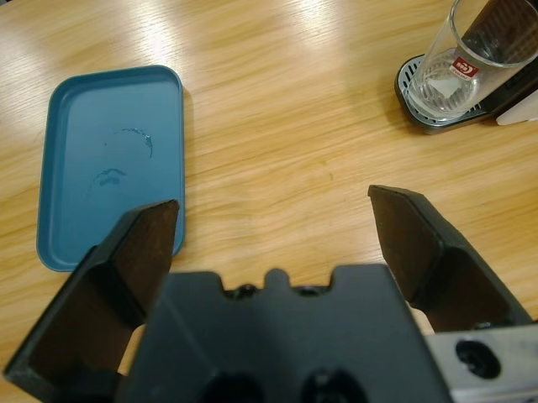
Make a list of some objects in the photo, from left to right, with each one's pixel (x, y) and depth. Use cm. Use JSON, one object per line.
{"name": "blue plastic tray", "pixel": [113, 142], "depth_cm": 29.9}
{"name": "black drip tray", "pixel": [429, 126], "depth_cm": 25.3}
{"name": "clear glass cup", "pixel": [480, 44], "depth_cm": 22.9}

